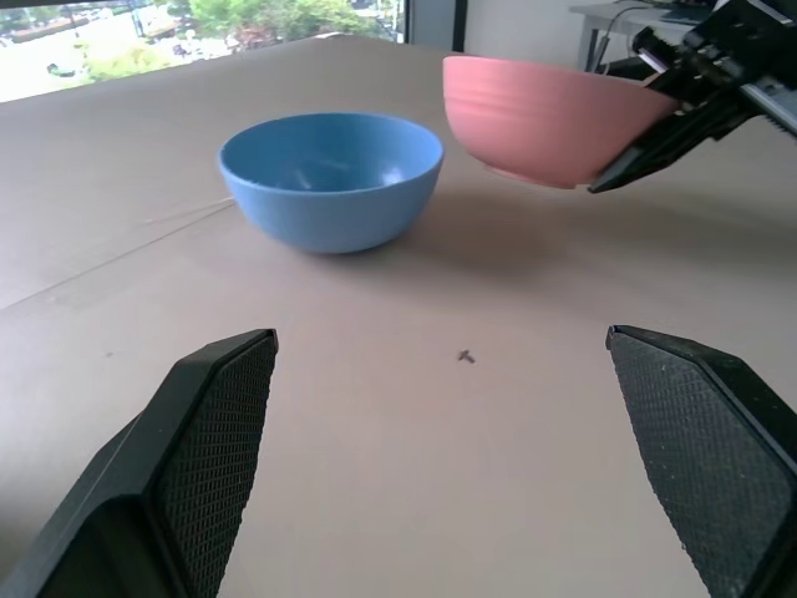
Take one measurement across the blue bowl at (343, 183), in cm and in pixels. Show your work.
Real size ≈ 12.3 cm
Endpoints: (227, 183), (435, 183)
Apparent size = 435 - 227 = 208 px
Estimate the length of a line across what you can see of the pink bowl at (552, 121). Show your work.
Real size ≈ 6.6 cm
Endpoints: (541, 183), (563, 69)
Apparent size = √((563 - 541)² + (183 - 69)²) = 116 px
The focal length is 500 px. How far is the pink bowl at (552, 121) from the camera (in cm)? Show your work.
Distance = focal length · real size / apparent size = 500 · 6.6 / 116 = 28.4 cm
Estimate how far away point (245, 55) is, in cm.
81.0
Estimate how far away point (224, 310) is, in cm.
27.4
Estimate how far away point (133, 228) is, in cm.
35.2
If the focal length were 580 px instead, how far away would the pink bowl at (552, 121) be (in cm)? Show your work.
Distance = focal length · real size / apparent size = 580 · 6.6 / 116 = 33.0 cm
